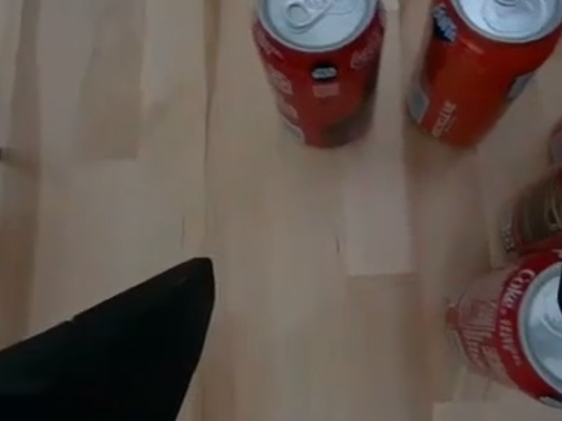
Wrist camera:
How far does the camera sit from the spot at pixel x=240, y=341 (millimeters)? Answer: 319 millimeters
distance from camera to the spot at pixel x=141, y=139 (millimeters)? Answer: 357 millimeters
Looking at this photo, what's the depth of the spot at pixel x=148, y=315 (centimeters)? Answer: 8.1 centimeters
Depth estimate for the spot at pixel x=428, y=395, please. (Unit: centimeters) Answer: 29.5 centimeters
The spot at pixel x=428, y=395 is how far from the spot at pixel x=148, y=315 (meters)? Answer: 0.259 meters
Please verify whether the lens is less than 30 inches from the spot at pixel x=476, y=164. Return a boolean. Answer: true
